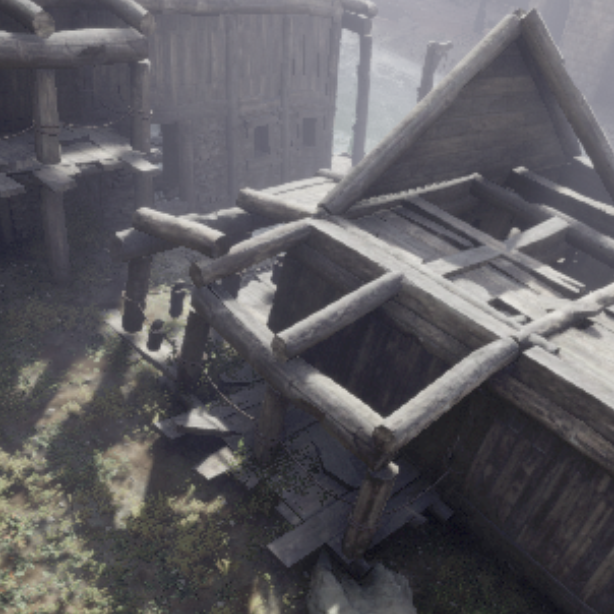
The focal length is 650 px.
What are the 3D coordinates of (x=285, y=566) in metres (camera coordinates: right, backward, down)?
(-0.32, -9.19, 3.89)

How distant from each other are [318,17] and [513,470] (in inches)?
675

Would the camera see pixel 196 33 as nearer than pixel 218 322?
No

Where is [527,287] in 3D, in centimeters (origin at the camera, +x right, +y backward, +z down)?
(379, -1123, -25)

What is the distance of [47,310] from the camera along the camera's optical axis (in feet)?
45.3

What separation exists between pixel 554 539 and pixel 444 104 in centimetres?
806

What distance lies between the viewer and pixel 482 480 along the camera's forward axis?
9.92 m

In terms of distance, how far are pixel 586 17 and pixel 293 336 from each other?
1415 inches

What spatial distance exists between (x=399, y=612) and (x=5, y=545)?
5.78 meters

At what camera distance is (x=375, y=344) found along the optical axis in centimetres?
1108

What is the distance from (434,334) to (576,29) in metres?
34.8

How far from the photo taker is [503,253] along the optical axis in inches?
470

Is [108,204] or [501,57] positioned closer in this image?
[501,57]

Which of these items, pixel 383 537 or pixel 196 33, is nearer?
pixel 383 537

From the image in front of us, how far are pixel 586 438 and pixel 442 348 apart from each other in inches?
99.2

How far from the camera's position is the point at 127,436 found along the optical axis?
444 inches

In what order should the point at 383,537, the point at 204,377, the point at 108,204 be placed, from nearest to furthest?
the point at 383,537, the point at 204,377, the point at 108,204

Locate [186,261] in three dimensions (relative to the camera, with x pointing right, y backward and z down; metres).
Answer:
(-3.42, -19.32, -1.12)

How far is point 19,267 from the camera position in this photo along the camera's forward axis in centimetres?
1543

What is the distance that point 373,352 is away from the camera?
1117cm

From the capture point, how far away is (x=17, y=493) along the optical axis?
33.6ft

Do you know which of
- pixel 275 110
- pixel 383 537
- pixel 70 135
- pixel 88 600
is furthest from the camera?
pixel 275 110

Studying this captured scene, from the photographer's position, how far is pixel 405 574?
9.56 meters
